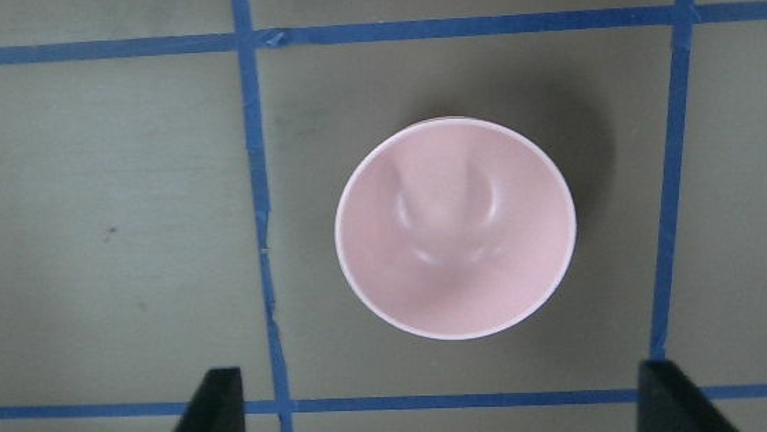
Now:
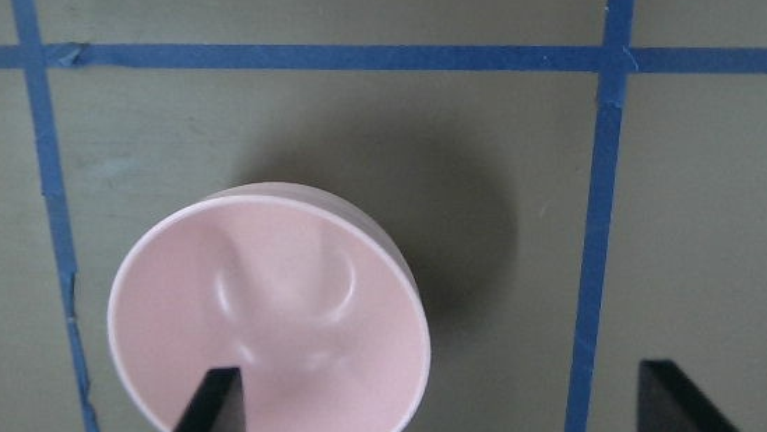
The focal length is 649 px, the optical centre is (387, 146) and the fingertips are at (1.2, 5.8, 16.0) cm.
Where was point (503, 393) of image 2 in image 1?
[605, 279]
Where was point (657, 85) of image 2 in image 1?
[715, 32]
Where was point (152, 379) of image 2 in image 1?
[364, 273]
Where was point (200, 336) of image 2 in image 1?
[389, 243]
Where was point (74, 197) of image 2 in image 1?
[271, 150]
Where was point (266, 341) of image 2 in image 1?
[435, 244]
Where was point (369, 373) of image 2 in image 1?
[519, 257]
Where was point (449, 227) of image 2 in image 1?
[562, 149]
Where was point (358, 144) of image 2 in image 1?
[493, 91]
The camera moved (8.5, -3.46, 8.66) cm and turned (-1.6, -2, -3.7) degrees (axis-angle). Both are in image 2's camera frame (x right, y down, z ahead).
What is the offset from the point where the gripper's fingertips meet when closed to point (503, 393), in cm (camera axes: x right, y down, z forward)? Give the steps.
Same point in image 1: (605, 279)
Lens distortion: small
With the camera's turn undone = (605, 279) rotated by (1.6, 2, 3.7) degrees = (621, 276)
Parallax in x = 621 - 503 = 118 px
Pixels from centre = 621 - 387 = 234 px
Depth = (focal length * move right - pixels from centre * move ahead) / parallax = (649 * 8.5 - 234 * 8.66) / 118 = (5516.5 - 2026.44) / 118 = 3490.06 / 118 = 29.6 cm
Right of the camera = (x - centre x) * depth / focal length = (503 - 387) * 29.6 / 649 = 5.3 cm
Down from the camera = (y - centre y) * depth / focal length = (393 - 146) * 29.6 / 649 = 11.3 cm
From the fingertips = (right, down, depth) - fingertips = (5.3, 11.3, 29.6) - (1.2, 5.8, 16.0) = (4.1, 5.5, 13.6) cm
Would the fingertips close on that exact spot? no
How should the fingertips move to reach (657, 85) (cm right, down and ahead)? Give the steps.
Same point in image 1: (715, 32)
Lens distortion: small
With the camera's turn undone = (715, 32) rotated by (1.6, 2, 3.7) degrees = (753, 34)
Parallax in x = 753 - 657 = 96 px
Pixels from centre = 753 - 387 = 366 px
Depth = (focal length * move right - pixels from centre * move ahead) / parallax = (649 * 8.5 - 366 * 8.66) / 96 = (5516.5 - 3169.56) / 96 = 2346.94 / 96 = 24.4 cm
Right of the camera = (x - centre x) * depth / focal length = (657 - 387) * 24.4 / 649 = 10.2 cm
Down from the camera = (y - centre y) * depth / focal length = (85 - 146) * 24.4 / 649 = -2.3 cm
From the fingertips = (right, down, depth) - fingertips = (10.2, -2.3, 24.4) - (1.2, 5.8, 16.0) = (9.0, -8.1, 8.4) cm
Would the fingertips close on that exact spot? no
